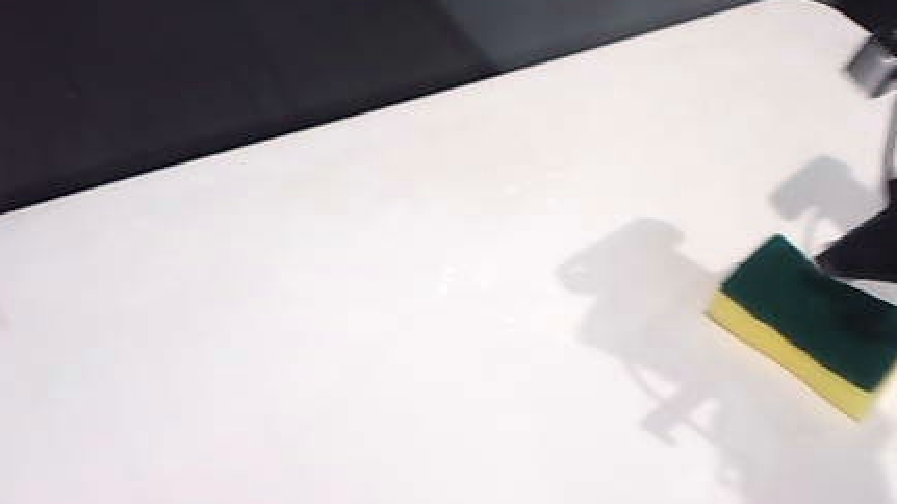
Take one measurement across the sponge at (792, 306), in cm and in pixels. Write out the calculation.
Real size ≈ 10.2 cm
Edge pixels: (737, 270), (890, 371)
Apparent size = sqrt((890 - 737)^2 + (371 - 270)^2) = 183 px
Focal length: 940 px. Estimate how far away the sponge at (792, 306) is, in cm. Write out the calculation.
Depth = focal length * real size / apparent size = 940 * 10.2 / 183 = 52.4 cm
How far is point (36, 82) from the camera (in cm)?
51.7
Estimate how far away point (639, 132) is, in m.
0.677
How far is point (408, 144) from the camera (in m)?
0.634
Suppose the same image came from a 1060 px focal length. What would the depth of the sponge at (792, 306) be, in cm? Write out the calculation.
Depth = focal length * real size / apparent size = 1060 * 10.2 / 183 = 59.1 cm
